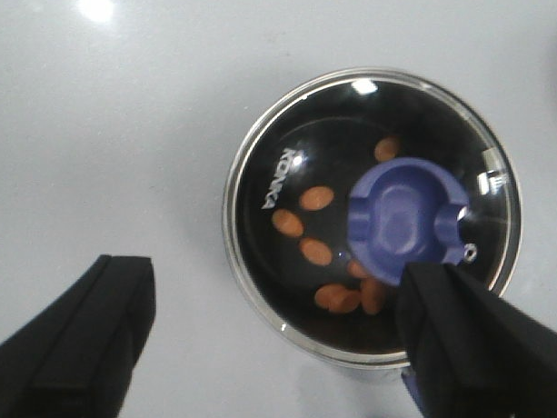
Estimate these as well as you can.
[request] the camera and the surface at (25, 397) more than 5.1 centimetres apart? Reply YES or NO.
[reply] YES.
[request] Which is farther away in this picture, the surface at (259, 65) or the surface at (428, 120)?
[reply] The surface at (259, 65).
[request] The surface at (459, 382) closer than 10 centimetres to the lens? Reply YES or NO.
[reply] YES.
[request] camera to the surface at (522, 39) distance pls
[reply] ~35.4 centimetres.
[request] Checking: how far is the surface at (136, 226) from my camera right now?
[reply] ~33.0 centimetres.
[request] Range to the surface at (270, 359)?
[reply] ~34.4 centimetres.
